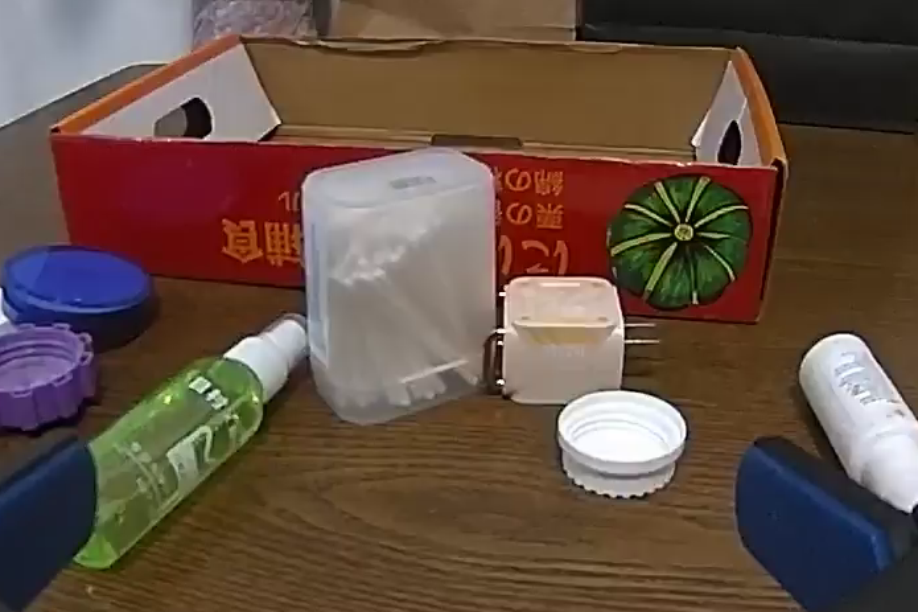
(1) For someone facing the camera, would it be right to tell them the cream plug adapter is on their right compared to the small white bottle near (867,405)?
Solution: yes
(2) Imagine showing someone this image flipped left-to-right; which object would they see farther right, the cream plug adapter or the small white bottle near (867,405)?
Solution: the cream plug adapter
